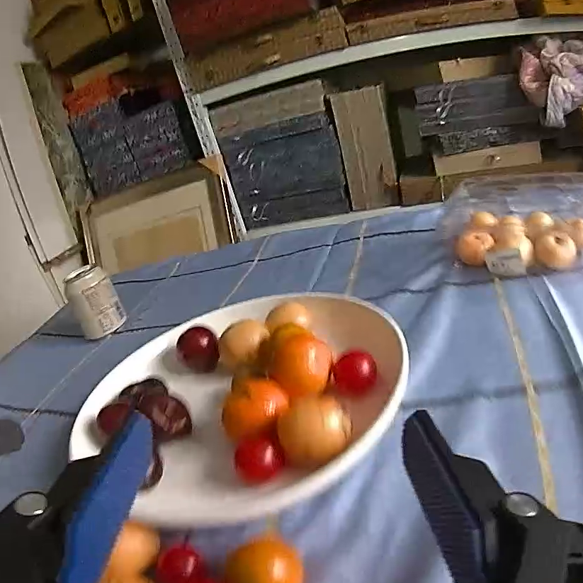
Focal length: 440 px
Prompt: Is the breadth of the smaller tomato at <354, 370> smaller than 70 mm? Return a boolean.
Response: True

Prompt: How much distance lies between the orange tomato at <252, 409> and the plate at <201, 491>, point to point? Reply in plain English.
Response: The plate at <201, 491> lies at a distance from the orange tomato at <252, 409> of about 63 mm.

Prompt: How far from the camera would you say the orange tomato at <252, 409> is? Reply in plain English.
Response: The photo places the orange tomato at <252, 409> at a depth of 261 mm.

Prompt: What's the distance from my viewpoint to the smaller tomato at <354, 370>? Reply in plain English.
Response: Seen from the camera, the smaller tomato at <354, 370> lies at a depth of 284 mm.

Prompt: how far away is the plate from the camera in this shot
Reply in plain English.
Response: The plate is at a depth of 254 mm.

